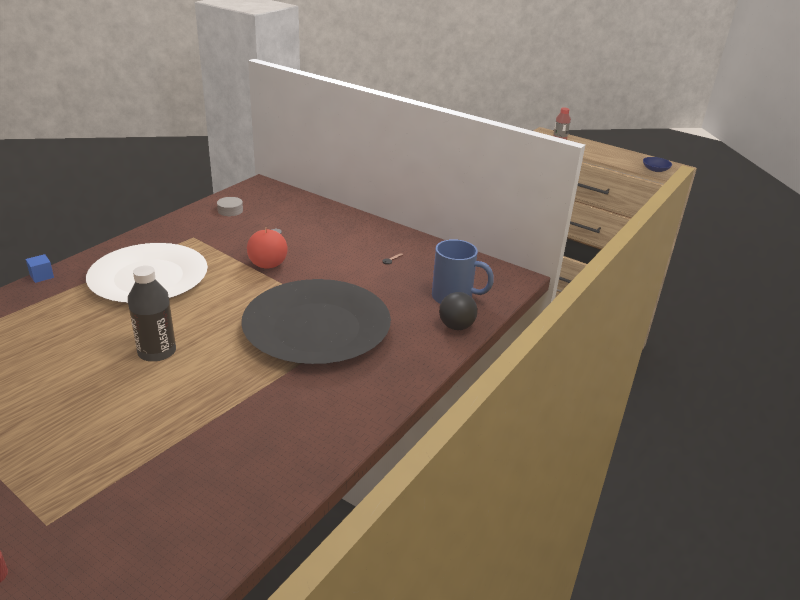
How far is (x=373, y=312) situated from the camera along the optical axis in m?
1.239

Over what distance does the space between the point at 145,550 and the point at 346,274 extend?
65.7 cm

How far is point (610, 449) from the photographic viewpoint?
4.847ft

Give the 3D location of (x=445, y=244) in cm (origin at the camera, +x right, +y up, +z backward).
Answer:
(8.1, 9.9, -129.7)

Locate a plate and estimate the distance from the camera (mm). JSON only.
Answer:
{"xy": [316, 321], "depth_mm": 1225}

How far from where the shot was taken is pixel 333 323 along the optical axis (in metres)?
1.223

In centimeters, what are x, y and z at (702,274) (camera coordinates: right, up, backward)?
(139.2, 11.7, -334.9)

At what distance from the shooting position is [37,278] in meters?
1.288

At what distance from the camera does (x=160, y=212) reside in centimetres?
359.9

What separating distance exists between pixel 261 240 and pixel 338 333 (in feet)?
0.844

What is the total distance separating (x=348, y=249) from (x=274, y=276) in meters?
0.173

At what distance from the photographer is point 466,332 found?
4.027 ft

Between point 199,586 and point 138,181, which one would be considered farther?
point 138,181

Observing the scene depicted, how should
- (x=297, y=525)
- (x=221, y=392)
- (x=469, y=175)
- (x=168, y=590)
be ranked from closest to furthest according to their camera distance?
(x=168, y=590) < (x=297, y=525) < (x=221, y=392) < (x=469, y=175)

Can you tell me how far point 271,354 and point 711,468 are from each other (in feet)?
5.722

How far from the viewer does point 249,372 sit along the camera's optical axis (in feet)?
3.643

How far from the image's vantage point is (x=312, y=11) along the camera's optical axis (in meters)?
4.201

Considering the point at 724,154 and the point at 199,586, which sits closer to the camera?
the point at 199,586

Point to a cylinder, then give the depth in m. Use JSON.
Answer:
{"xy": [230, 206], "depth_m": 1.534}
